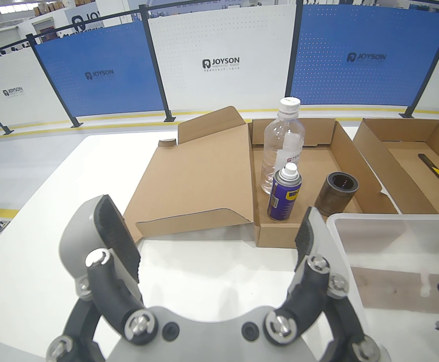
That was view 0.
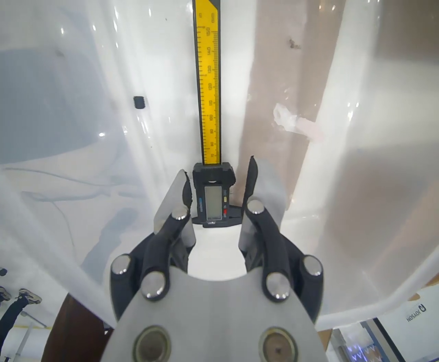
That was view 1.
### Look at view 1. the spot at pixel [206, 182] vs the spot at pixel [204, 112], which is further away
The spot at pixel [206, 182].

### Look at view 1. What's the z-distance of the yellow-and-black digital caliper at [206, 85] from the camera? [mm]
Around 105 mm.

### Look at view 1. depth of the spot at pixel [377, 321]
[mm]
Around 2071 mm.

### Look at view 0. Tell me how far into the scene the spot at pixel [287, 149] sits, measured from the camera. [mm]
Around 320 mm.

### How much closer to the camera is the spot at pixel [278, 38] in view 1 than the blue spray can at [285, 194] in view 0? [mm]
205 mm.

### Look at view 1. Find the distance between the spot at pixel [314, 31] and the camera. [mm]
Around 99 mm.

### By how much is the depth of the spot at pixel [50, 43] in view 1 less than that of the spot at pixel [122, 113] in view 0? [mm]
2588 mm.

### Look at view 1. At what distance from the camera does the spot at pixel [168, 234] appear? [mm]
Around 76 mm.

